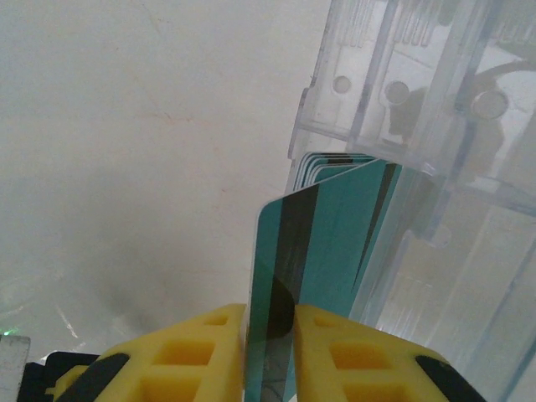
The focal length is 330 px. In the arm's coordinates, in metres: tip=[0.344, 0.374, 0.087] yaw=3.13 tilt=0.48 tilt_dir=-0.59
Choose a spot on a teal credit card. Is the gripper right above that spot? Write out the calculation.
Teal credit card: pixel (316, 234)
Going straight down, the gripper lands at: (271, 318)
Gap right in the picture ~ 0.012 m
Gap up in the picture ~ 0.026 m
Picture right, in the arm's axes = (cos(yaw), sin(yaw)) = (cos(3.13), sin(3.13)) = (-1.000, 0.012)
Picture up, in the arm's axes = (-sin(yaw), cos(yaw)) = (-0.012, -1.000)
Move = gap right * picture right + gap up * picture up = 0.012 * (-1.000, 0.012) + 0.026 * (-0.012, -1.000) = (-0.012, -0.026) m
Goal = tip + move = (0.344, 0.374) + (-0.012, -0.026) = (0.332, 0.348) m
Distance to move = sqrt((-0.012)**2 + (-0.026)**2) = 0.029 m
Lined up (within 0.02 m)? 0.029 >= 0.02, so no
